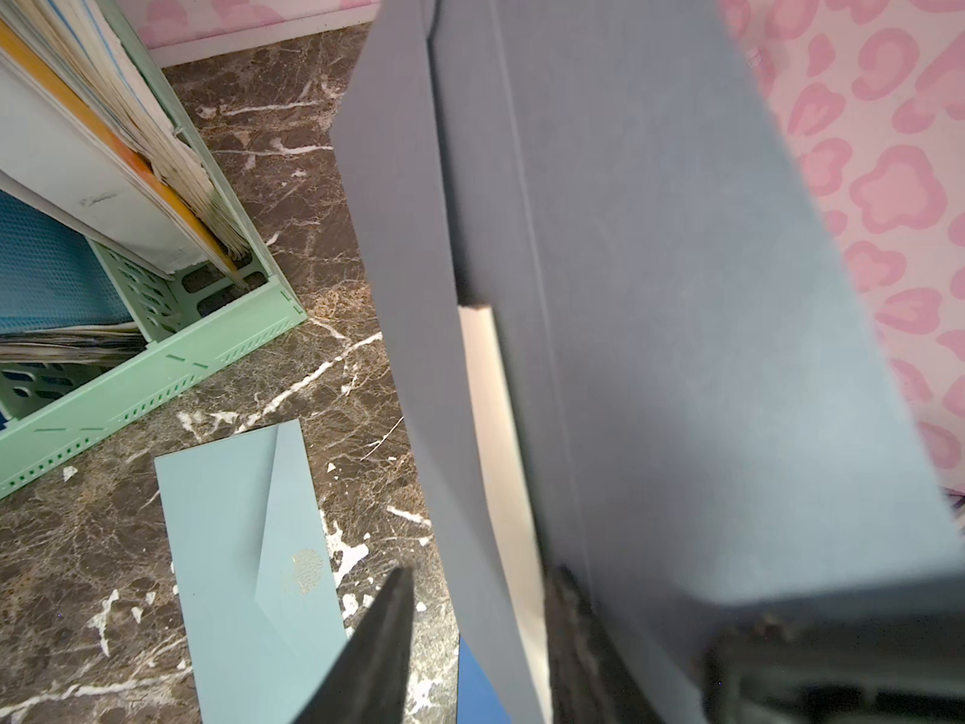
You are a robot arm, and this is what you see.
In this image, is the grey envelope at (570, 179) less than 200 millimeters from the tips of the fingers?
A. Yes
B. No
A
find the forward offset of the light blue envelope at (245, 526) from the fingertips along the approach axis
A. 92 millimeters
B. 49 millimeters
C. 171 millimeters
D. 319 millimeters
C
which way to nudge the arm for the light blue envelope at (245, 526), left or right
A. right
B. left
B
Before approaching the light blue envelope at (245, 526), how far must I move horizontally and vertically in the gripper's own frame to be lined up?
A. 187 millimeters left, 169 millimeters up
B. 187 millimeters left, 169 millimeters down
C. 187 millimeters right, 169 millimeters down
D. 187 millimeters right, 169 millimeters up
B
